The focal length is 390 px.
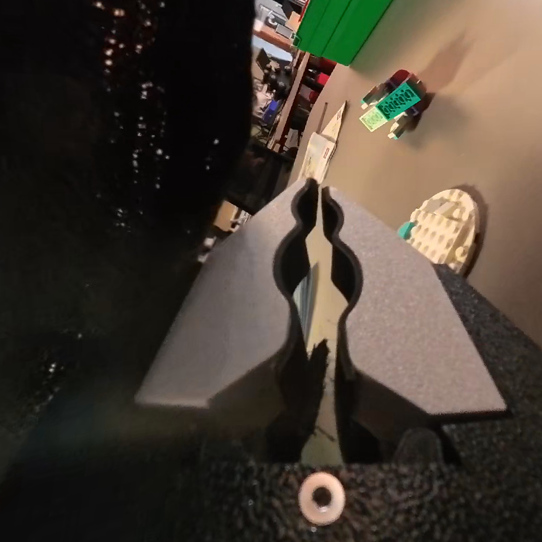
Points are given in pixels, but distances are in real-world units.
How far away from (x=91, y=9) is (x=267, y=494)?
6.7 cm

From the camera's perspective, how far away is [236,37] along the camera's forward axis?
0.060 metres

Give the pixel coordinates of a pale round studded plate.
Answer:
[446,229]

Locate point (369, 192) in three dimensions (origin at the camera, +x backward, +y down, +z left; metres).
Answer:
(-0.313, -0.068, -0.085)

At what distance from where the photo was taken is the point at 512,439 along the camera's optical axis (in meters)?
0.059

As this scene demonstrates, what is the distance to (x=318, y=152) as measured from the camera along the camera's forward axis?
0.563 metres

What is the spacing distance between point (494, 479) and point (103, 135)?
2.95 inches

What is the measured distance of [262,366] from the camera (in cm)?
7.3

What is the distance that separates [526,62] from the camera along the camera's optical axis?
0.531ft

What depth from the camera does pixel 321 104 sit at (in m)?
0.757

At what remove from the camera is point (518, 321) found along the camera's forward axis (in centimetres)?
12.6

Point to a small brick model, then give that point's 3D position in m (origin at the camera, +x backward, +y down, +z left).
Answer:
(393, 104), at (-0.267, -0.125, -0.092)

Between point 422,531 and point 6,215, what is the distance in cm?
6.9

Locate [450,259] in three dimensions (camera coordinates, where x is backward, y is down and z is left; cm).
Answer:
(-16.9, -0.6, -8.3)

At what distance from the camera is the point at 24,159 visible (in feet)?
0.186

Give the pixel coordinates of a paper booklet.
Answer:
[323, 154]
